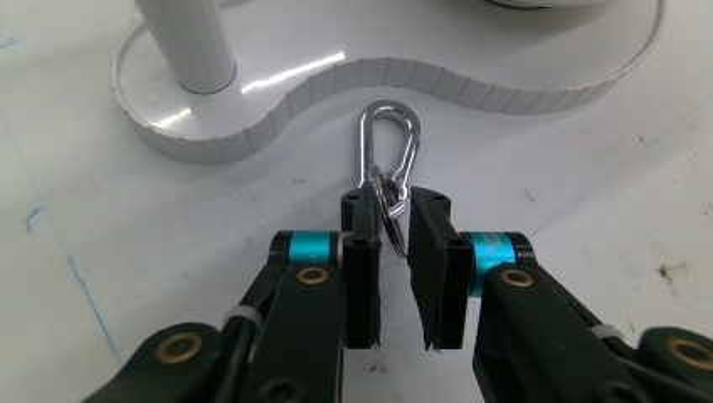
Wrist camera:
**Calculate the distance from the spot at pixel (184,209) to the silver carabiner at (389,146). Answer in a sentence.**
The 3D distance between the spot at pixel (184,209) and the silver carabiner at (389,146) comes to 7.5 centimeters.

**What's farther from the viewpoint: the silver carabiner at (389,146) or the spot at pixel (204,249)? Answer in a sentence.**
Depth comparison of the silver carabiner at (389,146) and the spot at pixel (204,249): the farther is the silver carabiner at (389,146).

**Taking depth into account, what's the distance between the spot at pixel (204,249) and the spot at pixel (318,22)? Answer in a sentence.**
The spot at pixel (204,249) and the spot at pixel (318,22) sit about 9.1 centimeters from each other.

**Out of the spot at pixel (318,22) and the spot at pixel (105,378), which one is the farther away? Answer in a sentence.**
In terms of distance to the camera, between the spot at pixel (318,22) and the spot at pixel (105,378) the larger belongs to the spot at pixel (318,22).

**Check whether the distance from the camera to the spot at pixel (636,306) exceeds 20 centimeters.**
no

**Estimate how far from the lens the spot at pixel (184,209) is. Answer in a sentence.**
The image puts the spot at pixel (184,209) at a depth of 11.8 centimeters.

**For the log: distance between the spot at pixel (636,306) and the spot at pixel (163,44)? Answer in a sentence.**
Measured in 3D, the distance from the spot at pixel (636,306) to the spot at pixel (163,44) is 17.6 centimeters.

